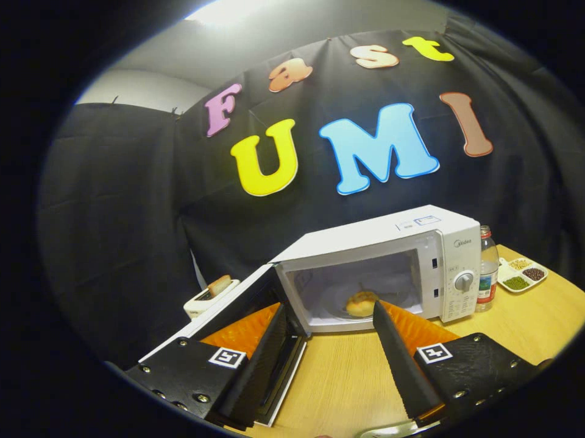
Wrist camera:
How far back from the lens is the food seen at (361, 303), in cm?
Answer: About 37.4 centimetres from the camera.
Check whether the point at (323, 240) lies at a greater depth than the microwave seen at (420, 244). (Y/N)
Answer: Y
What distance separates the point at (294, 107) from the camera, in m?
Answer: Roughly 0.700 metres.
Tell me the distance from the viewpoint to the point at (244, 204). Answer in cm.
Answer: About 83.0 centimetres.
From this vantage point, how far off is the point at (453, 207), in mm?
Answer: Approximately 484 millimetres.
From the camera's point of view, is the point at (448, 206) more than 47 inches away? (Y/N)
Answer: N
